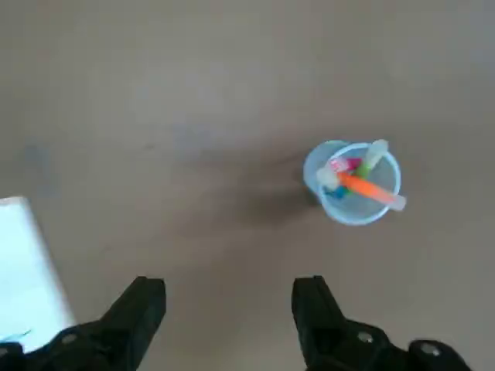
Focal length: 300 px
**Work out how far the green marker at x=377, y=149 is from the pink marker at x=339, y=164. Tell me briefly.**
That's roughly 4 centimetres.

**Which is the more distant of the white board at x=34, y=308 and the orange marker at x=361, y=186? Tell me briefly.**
The more distant is the white board.

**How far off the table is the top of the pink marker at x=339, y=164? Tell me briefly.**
Its top is 10 centimetres up.

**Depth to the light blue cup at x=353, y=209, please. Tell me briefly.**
Depth: 35 centimetres.

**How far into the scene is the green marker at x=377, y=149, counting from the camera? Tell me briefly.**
Somewhere near 30 centimetres.

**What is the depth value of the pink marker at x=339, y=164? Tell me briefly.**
Approximately 32 centimetres.

